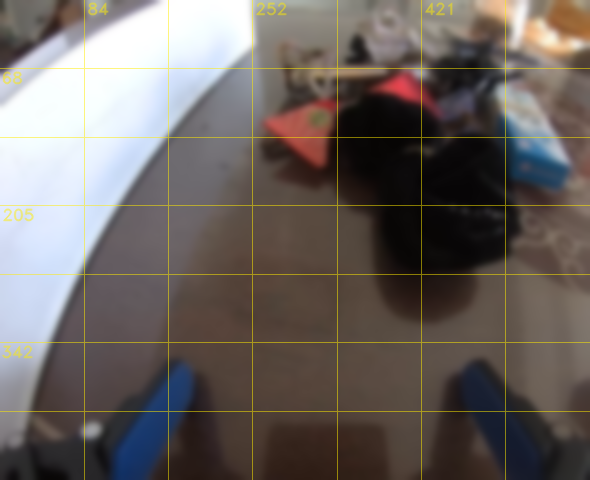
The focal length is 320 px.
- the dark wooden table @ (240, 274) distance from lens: 14.3 cm
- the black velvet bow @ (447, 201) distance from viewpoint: 11.1 cm
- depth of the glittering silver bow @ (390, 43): 22.4 cm
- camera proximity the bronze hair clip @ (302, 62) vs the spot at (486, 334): the spot at (486, 334)
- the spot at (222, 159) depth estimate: 19.8 cm
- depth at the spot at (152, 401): 8.0 cm
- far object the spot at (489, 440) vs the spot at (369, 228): the spot at (369, 228)
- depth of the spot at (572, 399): 8.7 cm
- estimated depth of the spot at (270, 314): 13.0 cm
